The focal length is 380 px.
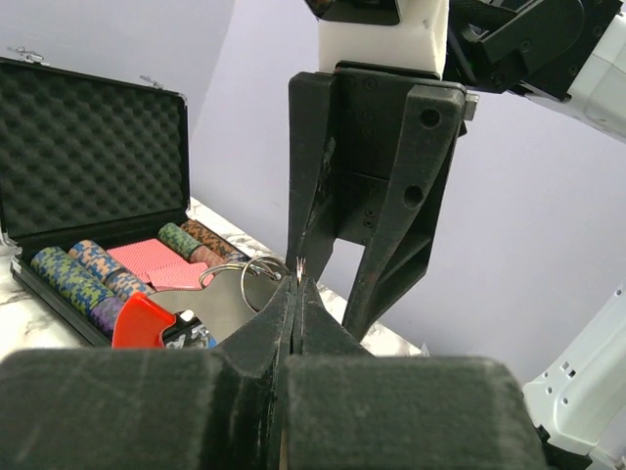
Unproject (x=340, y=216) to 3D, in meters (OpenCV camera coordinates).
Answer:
(0.014, -0.013, 0.213)

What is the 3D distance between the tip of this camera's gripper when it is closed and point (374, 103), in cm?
8.9

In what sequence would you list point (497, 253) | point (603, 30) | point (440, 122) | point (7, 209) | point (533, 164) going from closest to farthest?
point (440, 122), point (603, 30), point (7, 209), point (533, 164), point (497, 253)

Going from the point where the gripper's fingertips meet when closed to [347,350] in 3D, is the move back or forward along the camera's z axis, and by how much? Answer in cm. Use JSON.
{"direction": "back", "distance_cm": 6.7}

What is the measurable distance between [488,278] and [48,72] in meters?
0.72

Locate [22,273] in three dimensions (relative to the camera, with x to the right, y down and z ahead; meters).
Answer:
(-0.330, 0.038, 0.427)

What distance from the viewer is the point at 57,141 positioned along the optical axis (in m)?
0.48

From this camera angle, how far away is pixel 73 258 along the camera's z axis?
45.6cm

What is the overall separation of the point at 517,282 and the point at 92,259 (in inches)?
25.91

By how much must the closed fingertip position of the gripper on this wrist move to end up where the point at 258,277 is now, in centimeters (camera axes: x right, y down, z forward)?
(-1.6, -0.4, 0.2)

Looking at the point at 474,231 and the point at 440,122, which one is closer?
the point at 440,122

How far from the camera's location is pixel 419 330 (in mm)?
751

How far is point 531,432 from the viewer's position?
0.100 ft

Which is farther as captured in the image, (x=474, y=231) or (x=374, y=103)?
(x=474, y=231)

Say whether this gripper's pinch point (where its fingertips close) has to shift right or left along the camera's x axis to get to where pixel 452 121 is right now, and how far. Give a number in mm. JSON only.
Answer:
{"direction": "right", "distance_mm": 59}

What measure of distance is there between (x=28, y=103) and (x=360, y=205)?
453 mm

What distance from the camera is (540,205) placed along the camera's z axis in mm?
622

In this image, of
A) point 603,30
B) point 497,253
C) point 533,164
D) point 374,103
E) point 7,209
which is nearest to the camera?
point 374,103

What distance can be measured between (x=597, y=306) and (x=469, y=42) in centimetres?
59.9

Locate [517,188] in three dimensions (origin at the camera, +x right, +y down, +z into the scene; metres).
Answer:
(0.335, -0.085, 0.629)

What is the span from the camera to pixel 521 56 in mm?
209

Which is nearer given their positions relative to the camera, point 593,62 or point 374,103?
point 374,103

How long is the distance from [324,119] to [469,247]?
583 mm

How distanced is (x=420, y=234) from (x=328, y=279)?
610 millimetres

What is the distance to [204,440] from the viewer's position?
38mm

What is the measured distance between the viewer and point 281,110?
0.77 m

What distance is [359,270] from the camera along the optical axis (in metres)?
0.17
